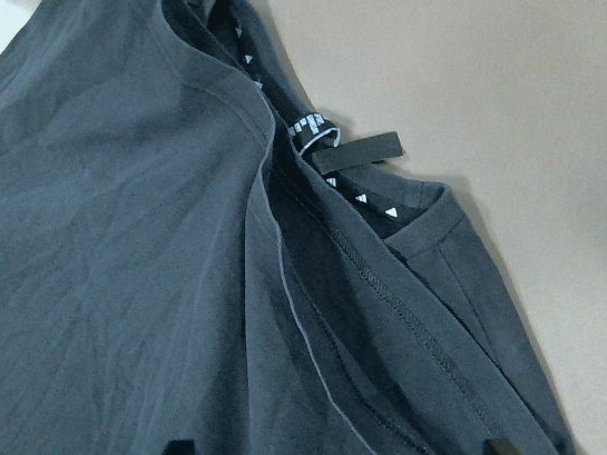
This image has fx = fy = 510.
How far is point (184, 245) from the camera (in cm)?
33.1
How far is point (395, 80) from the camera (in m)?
0.28
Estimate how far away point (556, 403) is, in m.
0.24
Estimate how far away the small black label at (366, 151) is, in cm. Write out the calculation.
Real size ≈ 4.9 cm
Opposite edges: (313, 164), (400, 143)
Apparent size = √((400 - 313)² + (164 - 143)²) = 89 px
Distance = focal length · real size / apparent size = 510 · 4.9 / 89 = 28.1 cm
